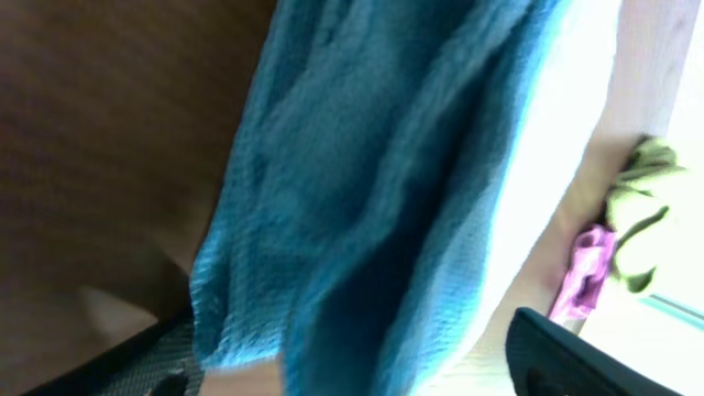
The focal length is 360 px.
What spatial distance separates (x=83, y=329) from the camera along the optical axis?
0.078 m

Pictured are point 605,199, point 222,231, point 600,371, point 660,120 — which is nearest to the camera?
point 600,371

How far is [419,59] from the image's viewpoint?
0.222 ft

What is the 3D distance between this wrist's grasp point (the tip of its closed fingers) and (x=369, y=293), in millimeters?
29

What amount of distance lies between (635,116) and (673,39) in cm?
8.9

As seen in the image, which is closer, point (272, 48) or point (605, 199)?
point (272, 48)

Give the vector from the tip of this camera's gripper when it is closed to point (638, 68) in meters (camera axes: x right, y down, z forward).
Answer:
(0.274, -0.159, 0.245)

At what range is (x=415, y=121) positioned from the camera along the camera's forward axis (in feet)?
0.219

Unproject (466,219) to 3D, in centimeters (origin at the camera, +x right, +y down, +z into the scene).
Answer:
(2.1, 0.4, 6.7)

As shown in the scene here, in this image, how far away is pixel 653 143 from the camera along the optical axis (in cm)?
48.1

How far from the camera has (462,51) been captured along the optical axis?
65mm

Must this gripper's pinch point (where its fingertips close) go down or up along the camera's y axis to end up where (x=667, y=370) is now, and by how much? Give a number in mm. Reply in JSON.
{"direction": "down", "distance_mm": 1113}

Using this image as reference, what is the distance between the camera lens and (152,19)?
0.066m

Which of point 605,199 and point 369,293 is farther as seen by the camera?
point 605,199

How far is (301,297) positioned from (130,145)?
4.6cm

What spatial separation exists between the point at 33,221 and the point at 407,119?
72 mm

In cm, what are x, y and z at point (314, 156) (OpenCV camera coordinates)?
(-0.8, -0.8, 7.2)

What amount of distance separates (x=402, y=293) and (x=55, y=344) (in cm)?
7.4

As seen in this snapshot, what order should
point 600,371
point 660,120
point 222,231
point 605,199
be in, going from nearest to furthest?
point 600,371, point 222,231, point 605,199, point 660,120

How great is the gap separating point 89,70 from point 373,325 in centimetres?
6.9

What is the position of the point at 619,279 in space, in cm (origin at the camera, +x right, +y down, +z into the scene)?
(34.8, 10.6, 46.3)

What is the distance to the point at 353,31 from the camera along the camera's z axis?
6.9 centimetres

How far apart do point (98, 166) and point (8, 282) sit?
0.026 m

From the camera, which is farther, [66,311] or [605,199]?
[605,199]

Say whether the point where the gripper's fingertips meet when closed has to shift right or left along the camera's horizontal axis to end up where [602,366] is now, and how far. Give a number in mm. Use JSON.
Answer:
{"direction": "right", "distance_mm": 44}

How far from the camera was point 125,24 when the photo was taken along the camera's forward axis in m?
0.063

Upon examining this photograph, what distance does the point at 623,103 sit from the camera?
0.348 metres
